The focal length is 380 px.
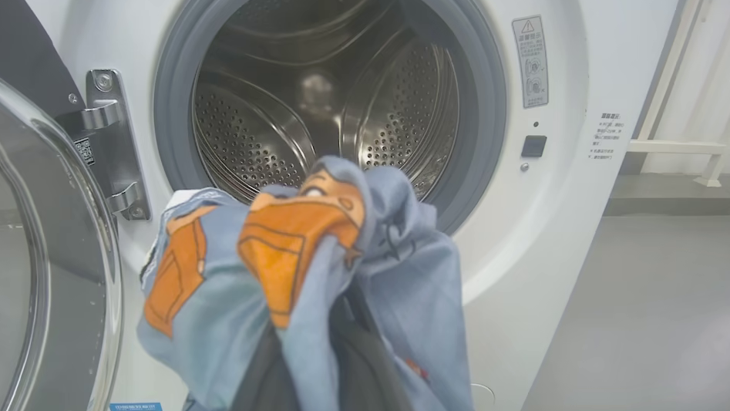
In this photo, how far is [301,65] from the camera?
0.674 meters

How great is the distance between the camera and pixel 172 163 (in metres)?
0.346

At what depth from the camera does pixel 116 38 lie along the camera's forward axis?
299 mm

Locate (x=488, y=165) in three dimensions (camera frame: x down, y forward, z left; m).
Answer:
(-0.040, 0.402, -0.128)

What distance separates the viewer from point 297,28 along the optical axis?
2.123ft

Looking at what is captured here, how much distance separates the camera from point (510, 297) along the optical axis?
46.4 cm

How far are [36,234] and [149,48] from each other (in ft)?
0.586

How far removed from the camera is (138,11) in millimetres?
296

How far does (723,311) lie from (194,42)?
128.9 centimetres

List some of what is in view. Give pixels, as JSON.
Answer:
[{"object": "grey ring", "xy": [488, 89]}]

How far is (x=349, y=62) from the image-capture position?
2.242 feet

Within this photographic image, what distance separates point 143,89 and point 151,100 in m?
0.011

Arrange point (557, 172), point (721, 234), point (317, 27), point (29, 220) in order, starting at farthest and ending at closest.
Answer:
point (721, 234)
point (317, 27)
point (557, 172)
point (29, 220)

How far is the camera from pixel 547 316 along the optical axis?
488 millimetres

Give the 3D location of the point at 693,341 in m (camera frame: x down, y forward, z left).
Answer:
(0.303, 0.841, -0.729)

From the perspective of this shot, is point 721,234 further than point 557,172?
Yes

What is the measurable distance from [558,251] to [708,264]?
1095 millimetres

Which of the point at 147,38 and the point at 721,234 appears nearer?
the point at 147,38
